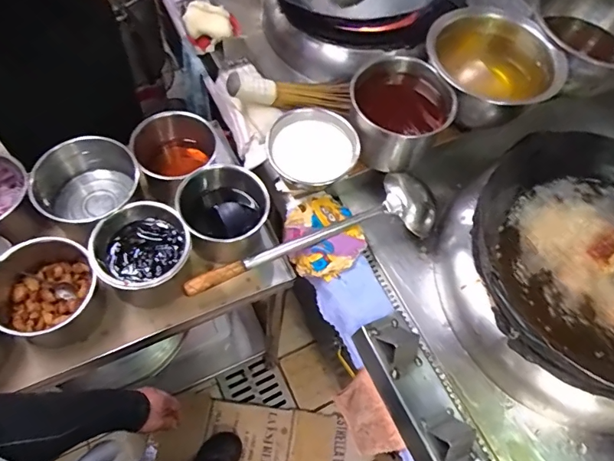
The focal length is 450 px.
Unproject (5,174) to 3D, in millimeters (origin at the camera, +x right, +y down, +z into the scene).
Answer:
(-575, -106, 856)

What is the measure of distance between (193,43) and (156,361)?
2.299 ft

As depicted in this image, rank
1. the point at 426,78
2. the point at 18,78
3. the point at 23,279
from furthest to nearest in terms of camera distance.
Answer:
the point at 18,78
the point at 426,78
the point at 23,279

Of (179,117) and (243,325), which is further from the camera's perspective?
(243,325)

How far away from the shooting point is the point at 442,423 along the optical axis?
2.202 ft

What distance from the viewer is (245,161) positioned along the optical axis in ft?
3.07

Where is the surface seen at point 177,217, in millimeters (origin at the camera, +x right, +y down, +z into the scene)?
(-222, -21, 766)

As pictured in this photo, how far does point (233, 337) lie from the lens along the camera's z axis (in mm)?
1326

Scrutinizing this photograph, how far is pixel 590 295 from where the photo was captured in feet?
2.31

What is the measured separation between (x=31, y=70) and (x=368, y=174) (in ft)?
3.04

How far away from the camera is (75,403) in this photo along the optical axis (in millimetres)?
558

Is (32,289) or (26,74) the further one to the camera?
(26,74)

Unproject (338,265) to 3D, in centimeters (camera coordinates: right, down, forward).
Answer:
(5.5, 6.2, 79.1)

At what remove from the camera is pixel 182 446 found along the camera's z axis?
133.3 cm

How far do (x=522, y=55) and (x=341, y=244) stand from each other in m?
0.55

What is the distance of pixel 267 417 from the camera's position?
1.42 metres

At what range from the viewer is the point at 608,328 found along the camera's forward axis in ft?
2.19

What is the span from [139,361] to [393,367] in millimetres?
515

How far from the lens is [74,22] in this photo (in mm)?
1074

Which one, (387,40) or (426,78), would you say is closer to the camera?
(426,78)

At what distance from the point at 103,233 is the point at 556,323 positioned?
0.73 metres

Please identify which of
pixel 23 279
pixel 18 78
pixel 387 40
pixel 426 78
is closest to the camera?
pixel 23 279

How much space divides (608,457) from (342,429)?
79.1 centimetres
